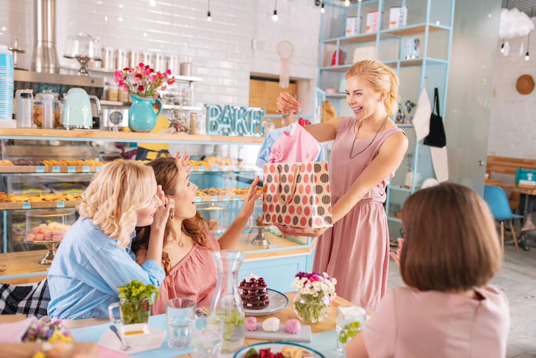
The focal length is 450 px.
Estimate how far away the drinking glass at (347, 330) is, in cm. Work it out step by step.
Endpoints: (347, 306), (344, 352)
Physical size: about 14.2 cm
Size in pixels = sqrt((347 - 344)^2 + (352 - 306)^2) = 46 px
Depth = focal length * physical size / size in pixels = 450 * 14.2 / 46 = 138.9 cm
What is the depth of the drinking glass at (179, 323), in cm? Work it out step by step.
Endpoints: (180, 297), (180, 349)
Physical size: about 15.6 cm
Size in pixels = 349 - 297 = 52 px
Depth = focal length * physical size / size in pixels = 450 * 15.6 / 52 = 135.0 cm
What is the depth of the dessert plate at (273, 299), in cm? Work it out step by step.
Endpoints: (247, 315), (278, 291)
Physical size: about 15.0 cm
Size in pixels = sqrt((278 - 247)^2 + (315 - 291)^2) = 39 px
Depth = focal length * physical size / size in pixels = 450 * 15.0 / 39 = 173.1 cm
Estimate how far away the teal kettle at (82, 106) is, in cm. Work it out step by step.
Endpoints: (80, 87), (80, 128)
Physical size: about 26.4 cm
Size in pixels = 128 - 87 = 41 px
Depth = focal length * physical size / size in pixels = 450 * 26.4 / 41 = 289.8 cm
